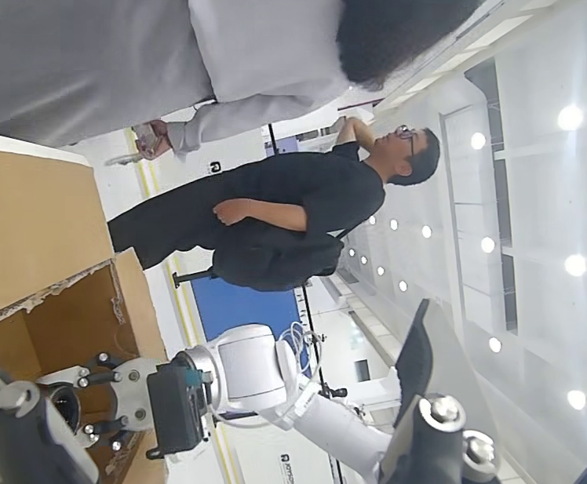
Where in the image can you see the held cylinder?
(63, 405)

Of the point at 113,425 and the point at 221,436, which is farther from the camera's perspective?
the point at 221,436

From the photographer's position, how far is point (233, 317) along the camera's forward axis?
11.019 feet

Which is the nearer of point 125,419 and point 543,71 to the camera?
point 125,419

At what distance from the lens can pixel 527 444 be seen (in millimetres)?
4325

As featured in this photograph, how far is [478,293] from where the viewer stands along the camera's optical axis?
5.047 meters

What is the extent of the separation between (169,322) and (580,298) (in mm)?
3773

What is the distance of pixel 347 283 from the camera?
734.3 cm

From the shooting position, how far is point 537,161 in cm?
395.9

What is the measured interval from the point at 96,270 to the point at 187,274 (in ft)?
9.397

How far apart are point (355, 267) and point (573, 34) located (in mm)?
4648

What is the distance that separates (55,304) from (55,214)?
0.201 meters

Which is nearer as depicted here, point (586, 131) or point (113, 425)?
point (113, 425)

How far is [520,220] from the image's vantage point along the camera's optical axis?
13.976 ft

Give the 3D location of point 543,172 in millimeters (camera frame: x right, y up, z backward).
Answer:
(2363, 653, -3928)

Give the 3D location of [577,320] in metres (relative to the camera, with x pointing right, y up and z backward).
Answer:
(2.687, -0.741, -3.758)

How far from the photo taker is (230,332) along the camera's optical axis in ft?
1.483

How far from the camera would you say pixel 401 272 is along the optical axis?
255.21 inches
